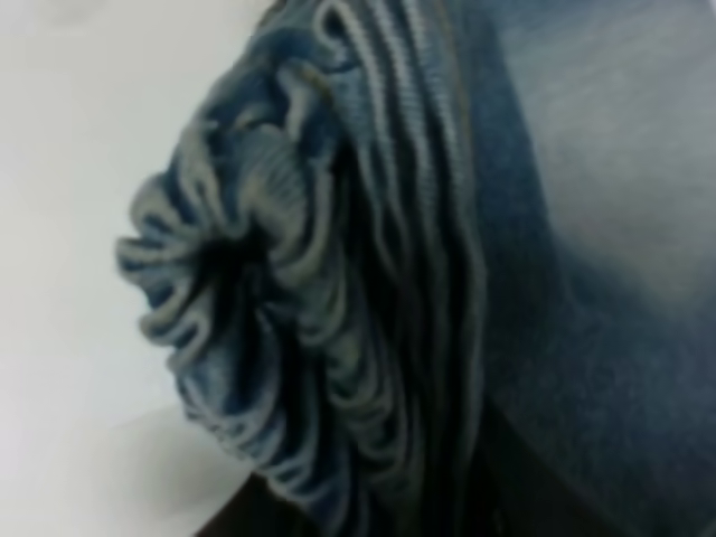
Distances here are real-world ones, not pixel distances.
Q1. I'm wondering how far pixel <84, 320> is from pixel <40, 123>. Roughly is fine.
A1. 5 centimetres.

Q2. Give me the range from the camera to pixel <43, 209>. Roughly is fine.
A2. 17 centimetres.

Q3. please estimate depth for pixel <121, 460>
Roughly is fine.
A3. 17 centimetres.

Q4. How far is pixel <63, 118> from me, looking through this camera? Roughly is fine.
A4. 18 centimetres.

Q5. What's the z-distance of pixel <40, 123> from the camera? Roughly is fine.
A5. 17 centimetres.

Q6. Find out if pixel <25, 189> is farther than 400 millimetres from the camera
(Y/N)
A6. N.

